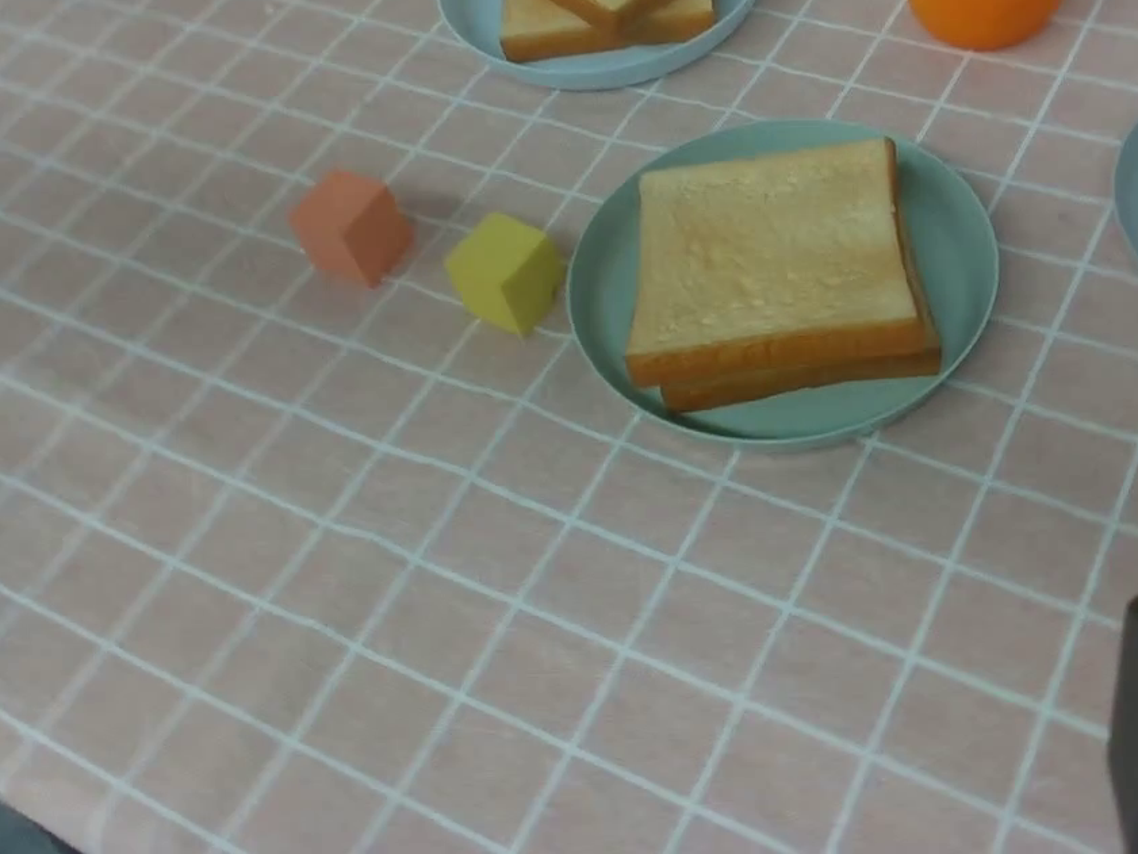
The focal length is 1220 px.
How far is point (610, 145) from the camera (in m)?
0.619
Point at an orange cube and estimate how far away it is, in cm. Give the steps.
Pixel: (349, 222)
Opposite edges: (314, 189), (391, 267)
Size in the image = sqrt((391 - 314)^2 + (267 - 189)^2) = 110 px
Actual size: about 4.9 cm
Depth = focal length * actual size / size in the image = 1220 * 4.9 / 110 = 54.3 cm
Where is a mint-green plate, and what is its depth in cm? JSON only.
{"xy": [807, 418], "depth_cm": 49.9}
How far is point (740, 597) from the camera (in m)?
0.458
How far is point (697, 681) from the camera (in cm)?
44.0
